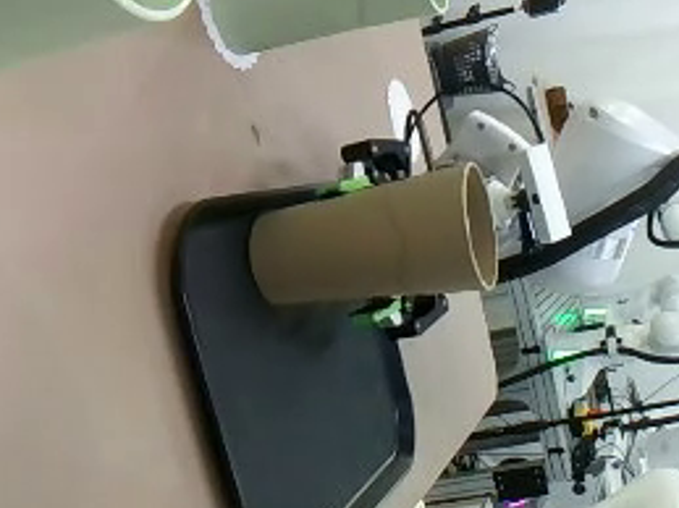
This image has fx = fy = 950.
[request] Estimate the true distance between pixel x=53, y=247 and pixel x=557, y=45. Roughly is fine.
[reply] The actual distance between pixel x=53, y=247 and pixel x=557, y=45 is close to 323 centimeters.
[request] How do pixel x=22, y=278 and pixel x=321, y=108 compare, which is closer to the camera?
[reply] Pixel x=22, y=278 and pixel x=321, y=108 differ in depth, and the closer of them is pixel x=22, y=278.
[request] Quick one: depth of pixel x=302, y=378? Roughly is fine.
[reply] Measured from the camera, pixel x=302, y=378 is 74 centimeters away.
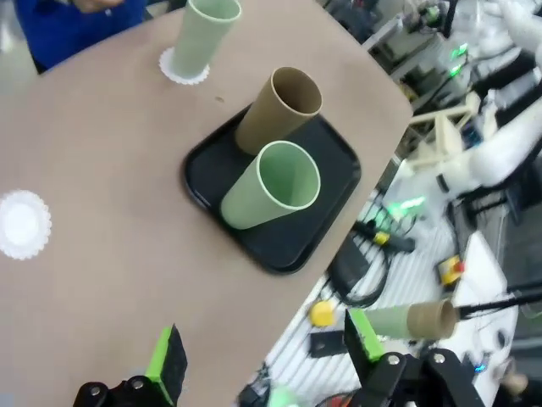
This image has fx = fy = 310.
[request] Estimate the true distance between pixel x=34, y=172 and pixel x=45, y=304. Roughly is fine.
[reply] The actual distance between pixel x=34, y=172 and pixel x=45, y=304 is close to 18 centimeters.
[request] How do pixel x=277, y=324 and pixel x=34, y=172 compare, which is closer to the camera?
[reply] Pixel x=277, y=324 and pixel x=34, y=172 differ in depth, and the closer of them is pixel x=34, y=172.
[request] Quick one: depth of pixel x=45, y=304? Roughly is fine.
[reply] Measured from the camera, pixel x=45, y=304 is 30 centimeters away.
